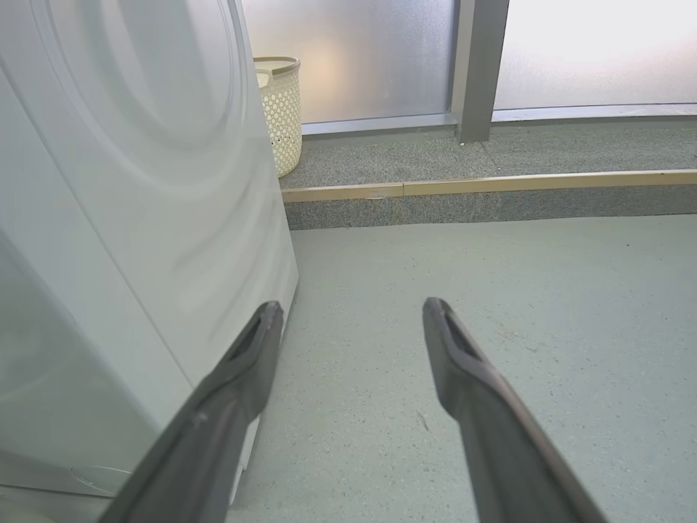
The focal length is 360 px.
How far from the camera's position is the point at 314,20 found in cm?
97.7

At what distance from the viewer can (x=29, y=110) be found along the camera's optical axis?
7.51 inches

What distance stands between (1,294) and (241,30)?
1.384 feet

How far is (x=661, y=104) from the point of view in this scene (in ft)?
3.504

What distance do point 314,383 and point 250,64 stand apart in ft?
1.666

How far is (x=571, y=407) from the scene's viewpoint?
542 mm

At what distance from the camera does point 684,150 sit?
93.5 centimetres

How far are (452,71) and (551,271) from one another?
65.8cm

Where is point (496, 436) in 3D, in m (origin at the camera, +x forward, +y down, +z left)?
(0.069, 0.034, -0.029)

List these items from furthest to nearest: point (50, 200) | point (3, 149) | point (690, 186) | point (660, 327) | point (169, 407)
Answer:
point (690, 186) → point (660, 327) → point (169, 407) → point (50, 200) → point (3, 149)

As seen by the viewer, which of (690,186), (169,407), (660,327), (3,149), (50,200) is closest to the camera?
(3,149)

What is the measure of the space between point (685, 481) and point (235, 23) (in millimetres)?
839

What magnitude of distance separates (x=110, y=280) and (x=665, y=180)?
1.154 metres

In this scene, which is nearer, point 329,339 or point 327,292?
point 329,339

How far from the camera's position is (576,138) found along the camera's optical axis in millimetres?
1036

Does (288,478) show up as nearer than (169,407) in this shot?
No

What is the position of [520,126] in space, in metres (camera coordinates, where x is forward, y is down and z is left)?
(1.117, -0.426, -0.541)

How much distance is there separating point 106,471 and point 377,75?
110.0cm

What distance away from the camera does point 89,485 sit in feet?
1.338

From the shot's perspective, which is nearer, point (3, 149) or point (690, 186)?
point (3, 149)

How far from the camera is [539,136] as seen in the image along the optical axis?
1066 mm

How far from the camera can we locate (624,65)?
1.009m

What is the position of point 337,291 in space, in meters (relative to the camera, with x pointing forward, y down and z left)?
(0.790, 0.067, 0.025)
